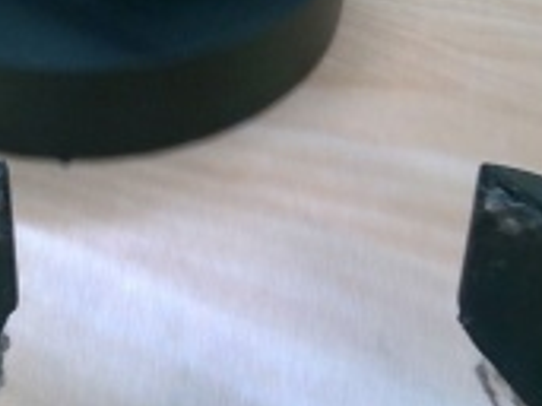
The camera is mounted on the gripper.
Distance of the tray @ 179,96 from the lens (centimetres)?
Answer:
15.4 cm from the camera.
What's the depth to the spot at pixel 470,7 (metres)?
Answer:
Close to 0.217 m.
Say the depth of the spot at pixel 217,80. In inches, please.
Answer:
Looks like 6.1 in.
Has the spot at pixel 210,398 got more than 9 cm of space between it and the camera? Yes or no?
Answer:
Yes
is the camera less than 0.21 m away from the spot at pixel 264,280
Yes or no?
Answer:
Yes
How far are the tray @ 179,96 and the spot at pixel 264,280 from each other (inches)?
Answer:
Close to 1.8 in.
